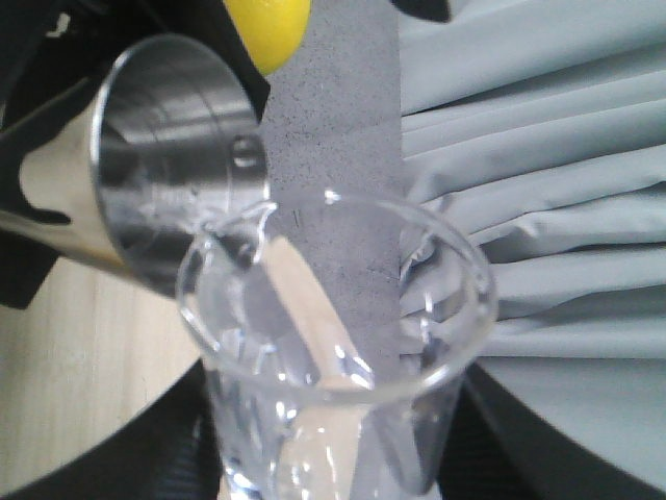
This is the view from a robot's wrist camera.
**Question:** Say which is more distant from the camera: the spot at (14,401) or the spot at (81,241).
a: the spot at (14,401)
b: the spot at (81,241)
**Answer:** a

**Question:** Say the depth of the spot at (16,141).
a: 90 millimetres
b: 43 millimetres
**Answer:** a

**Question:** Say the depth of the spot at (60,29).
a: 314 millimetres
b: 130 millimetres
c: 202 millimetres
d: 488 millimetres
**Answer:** b

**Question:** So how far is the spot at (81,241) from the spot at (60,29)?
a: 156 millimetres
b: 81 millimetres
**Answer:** b

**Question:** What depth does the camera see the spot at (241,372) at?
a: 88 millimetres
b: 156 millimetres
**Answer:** a

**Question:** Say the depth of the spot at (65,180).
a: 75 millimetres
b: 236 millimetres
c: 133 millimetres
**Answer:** a

